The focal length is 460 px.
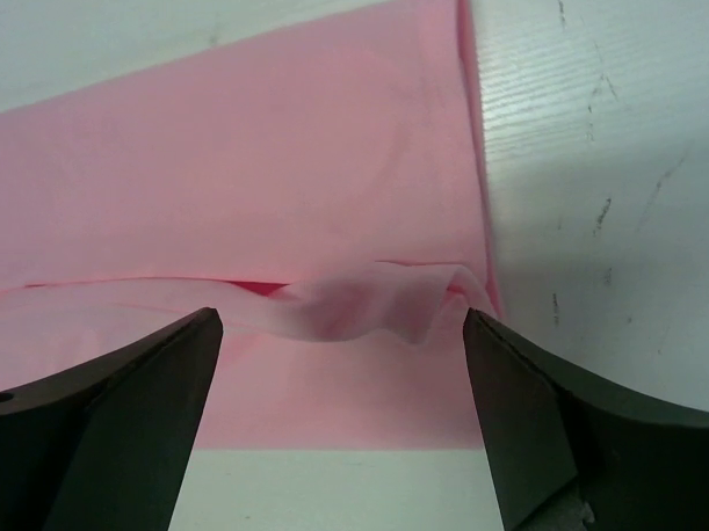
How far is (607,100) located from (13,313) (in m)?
0.38

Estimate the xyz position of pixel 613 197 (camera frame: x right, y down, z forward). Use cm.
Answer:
(10.3, -2.7, 17.8)

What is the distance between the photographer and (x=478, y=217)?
0.645 feet

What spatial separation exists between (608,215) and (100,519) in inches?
7.47

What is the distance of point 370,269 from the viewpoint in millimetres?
217

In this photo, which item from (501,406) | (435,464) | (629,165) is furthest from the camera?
(435,464)

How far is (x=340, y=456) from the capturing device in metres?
0.25

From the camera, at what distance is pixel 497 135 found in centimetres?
18.7

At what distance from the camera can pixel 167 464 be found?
0.361 feet

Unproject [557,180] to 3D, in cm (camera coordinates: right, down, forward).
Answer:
(8.3, -3.5, 18.3)

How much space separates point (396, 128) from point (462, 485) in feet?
0.59

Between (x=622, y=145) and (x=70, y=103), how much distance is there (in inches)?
11.04

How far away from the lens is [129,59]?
23.7 cm

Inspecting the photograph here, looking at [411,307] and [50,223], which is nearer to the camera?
[411,307]

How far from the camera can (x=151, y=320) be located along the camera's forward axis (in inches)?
10.77

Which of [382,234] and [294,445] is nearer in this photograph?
[382,234]

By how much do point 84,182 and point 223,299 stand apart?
0.363 ft

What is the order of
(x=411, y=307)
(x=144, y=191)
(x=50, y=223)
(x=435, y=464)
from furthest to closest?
(x=50, y=223) > (x=144, y=191) > (x=435, y=464) > (x=411, y=307)

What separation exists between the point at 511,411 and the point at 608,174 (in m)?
0.12

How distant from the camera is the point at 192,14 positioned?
0.22 m

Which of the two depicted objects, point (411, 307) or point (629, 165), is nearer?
point (629, 165)

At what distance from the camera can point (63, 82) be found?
25.5cm

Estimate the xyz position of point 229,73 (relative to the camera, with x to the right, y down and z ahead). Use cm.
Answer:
(-6.1, -9.3, 22.0)
